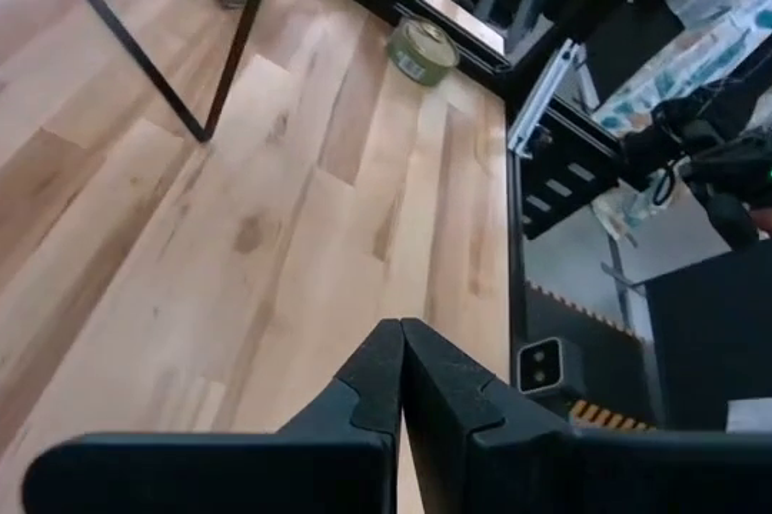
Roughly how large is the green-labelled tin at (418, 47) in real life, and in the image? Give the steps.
Actual size ≈ 7.9 cm
Endpoints: (398, 27), (445, 74)
Size in pixels = √((445 - 398)² + (74 - 27)²) = 66 px
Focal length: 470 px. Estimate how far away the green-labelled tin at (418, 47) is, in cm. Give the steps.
Depth = focal length · actual size / size in pixels = 470 · 7.9 / 66 = 56.3 cm
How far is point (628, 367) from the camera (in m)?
1.994
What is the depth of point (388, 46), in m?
0.571
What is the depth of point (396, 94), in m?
0.532
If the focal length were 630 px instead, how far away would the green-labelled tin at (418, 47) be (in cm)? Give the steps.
Depth = focal length · actual size / size in pixels = 630 · 7.9 / 66 = 75.4 cm
